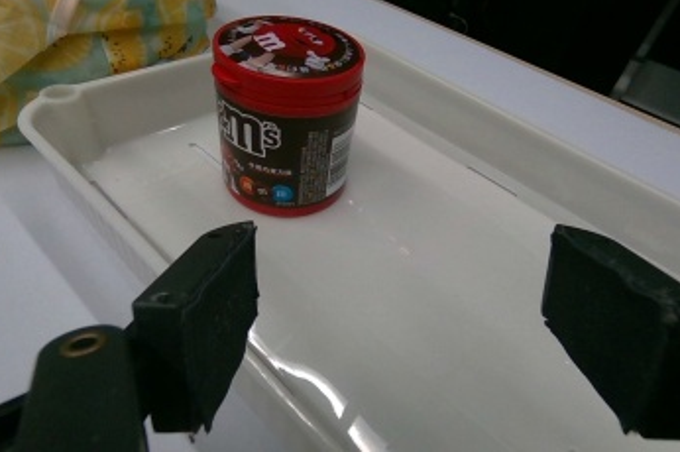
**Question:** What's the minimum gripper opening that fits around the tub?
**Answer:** Approximately 5.9 cm.

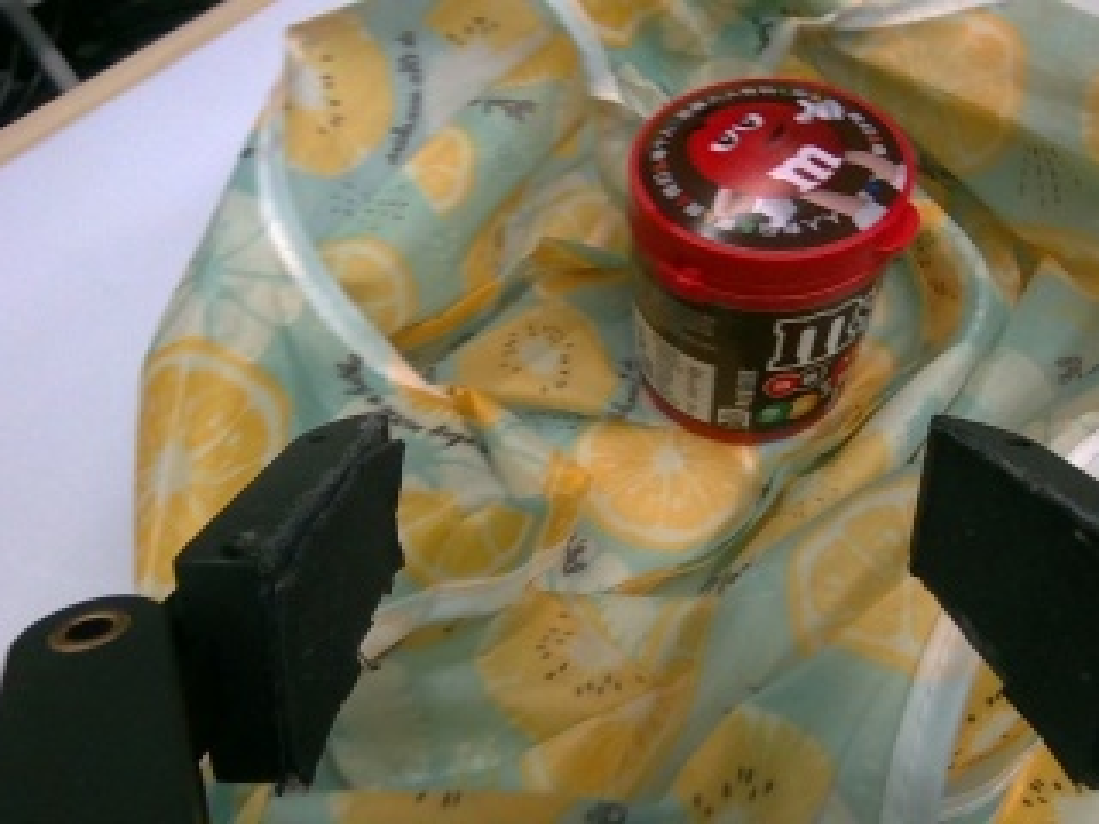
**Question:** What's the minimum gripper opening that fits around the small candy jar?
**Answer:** Approximately 5.5 cm.

